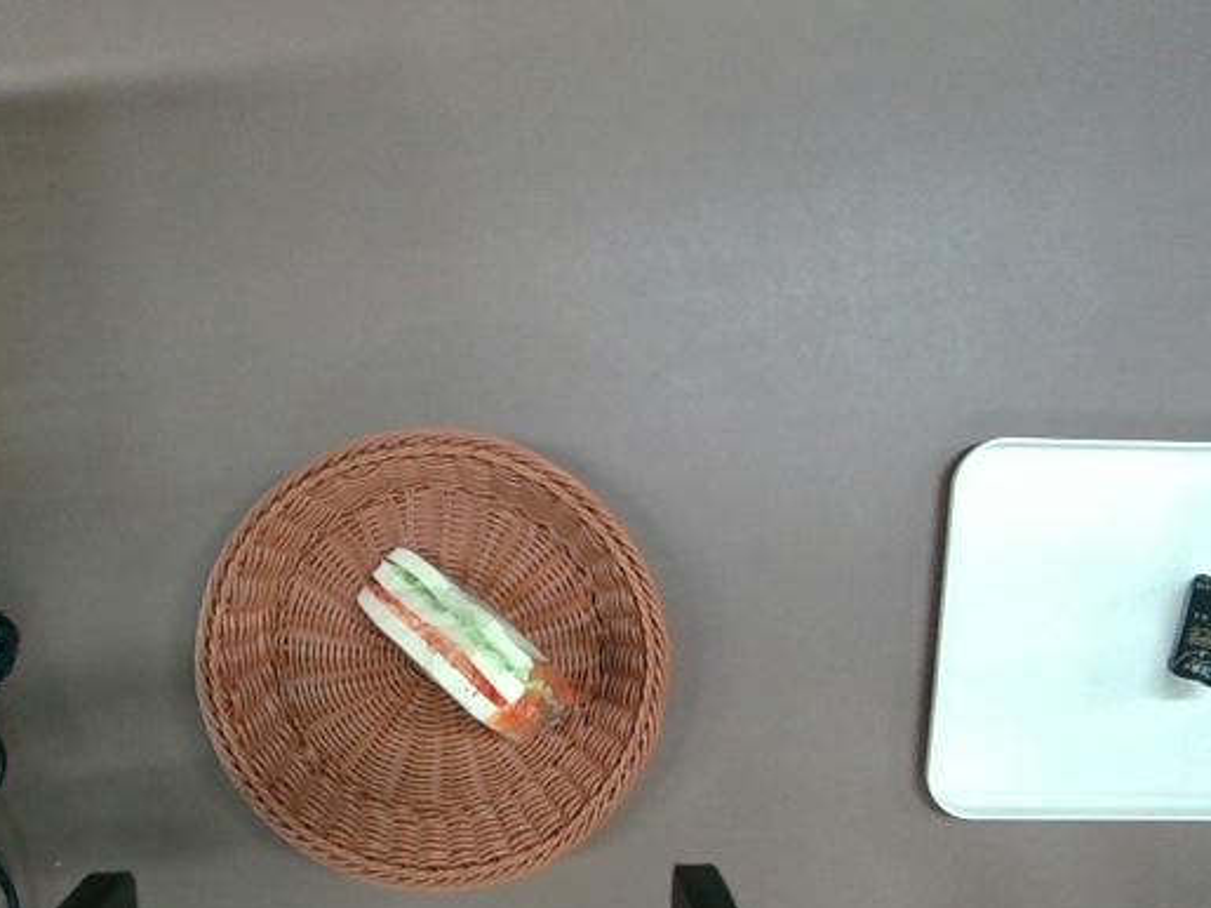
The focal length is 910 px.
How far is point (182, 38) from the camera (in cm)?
56.0
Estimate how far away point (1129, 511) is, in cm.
61.5
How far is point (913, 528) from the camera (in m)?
0.616
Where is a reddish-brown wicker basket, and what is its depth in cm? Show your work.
Pixel: (344, 746)
Edge pixels: (196, 659), (668, 659)
Span in pixels = 668 - 196 = 472 px
Real span ≈ 29.2 cm
Depth = focal length · real span / span in pixels = 910 · 29.2 / 472 = 56.3 cm
